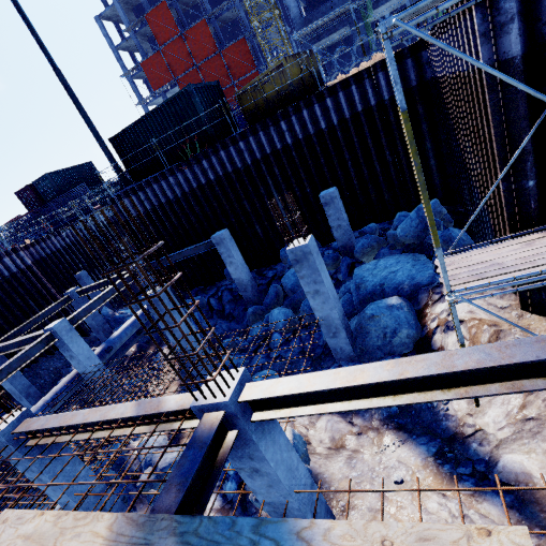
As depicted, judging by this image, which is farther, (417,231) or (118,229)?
(118,229)

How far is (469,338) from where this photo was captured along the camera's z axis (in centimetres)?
745

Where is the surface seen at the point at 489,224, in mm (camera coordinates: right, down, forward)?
(5537, -1194, 8581)

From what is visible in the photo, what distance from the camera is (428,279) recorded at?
9347mm

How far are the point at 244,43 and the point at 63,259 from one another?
121 feet

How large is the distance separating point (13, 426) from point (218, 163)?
492 inches

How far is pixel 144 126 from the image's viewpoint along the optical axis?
58.3 ft

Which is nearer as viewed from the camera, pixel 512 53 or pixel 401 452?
pixel 512 53

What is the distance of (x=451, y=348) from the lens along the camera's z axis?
785 centimetres

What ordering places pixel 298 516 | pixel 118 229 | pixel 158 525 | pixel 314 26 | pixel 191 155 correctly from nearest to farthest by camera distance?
pixel 158 525, pixel 298 516, pixel 191 155, pixel 314 26, pixel 118 229

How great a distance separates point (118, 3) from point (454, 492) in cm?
6667

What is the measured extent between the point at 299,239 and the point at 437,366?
5.88 meters

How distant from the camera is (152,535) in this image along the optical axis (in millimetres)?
2936

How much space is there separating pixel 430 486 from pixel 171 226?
631 inches

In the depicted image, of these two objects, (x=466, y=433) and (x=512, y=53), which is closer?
(x=512, y=53)

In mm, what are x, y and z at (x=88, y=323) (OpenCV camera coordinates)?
(-10319, 2946, 19725)

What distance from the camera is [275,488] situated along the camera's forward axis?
4.67 metres

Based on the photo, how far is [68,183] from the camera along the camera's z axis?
37245 millimetres

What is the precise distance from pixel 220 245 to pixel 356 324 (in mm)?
7464

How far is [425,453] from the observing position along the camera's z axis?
6267 mm

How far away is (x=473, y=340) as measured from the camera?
24.1ft

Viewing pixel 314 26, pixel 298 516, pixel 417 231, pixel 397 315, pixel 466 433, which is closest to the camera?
pixel 298 516

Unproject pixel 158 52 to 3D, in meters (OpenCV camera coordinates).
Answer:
(-15.78, -30.42, 51.41)
